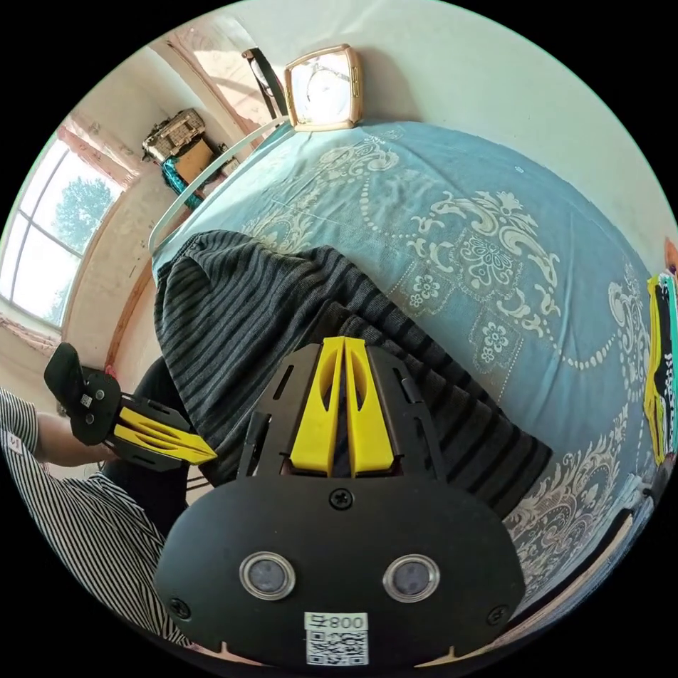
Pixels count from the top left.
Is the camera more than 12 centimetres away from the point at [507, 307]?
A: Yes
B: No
A
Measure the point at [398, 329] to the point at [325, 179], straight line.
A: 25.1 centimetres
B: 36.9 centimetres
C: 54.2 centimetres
B
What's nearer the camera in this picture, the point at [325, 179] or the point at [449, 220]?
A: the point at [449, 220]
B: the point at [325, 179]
A
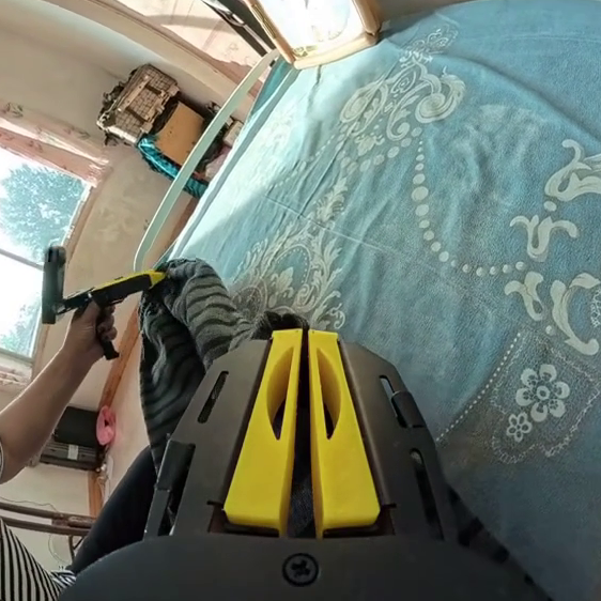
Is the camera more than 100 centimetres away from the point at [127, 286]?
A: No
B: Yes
A
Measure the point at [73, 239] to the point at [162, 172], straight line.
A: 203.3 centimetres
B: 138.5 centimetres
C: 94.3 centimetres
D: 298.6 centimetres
C
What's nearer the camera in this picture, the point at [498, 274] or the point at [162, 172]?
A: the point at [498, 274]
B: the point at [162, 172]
A
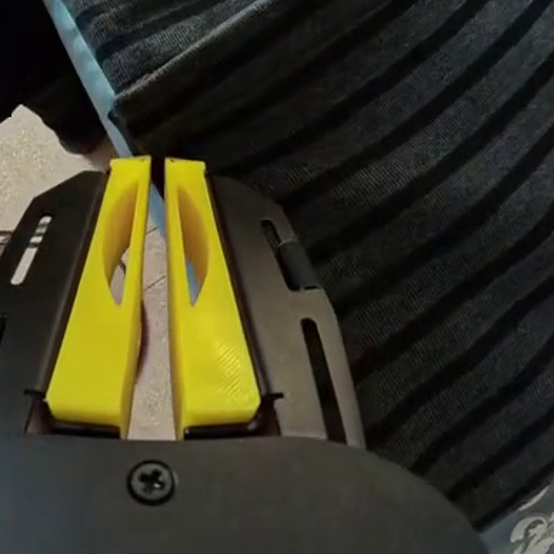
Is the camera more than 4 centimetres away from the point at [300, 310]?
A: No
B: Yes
B
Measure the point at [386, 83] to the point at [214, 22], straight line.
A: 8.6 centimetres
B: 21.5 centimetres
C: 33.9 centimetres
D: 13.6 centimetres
A
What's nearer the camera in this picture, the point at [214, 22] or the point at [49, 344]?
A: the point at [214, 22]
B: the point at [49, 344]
B
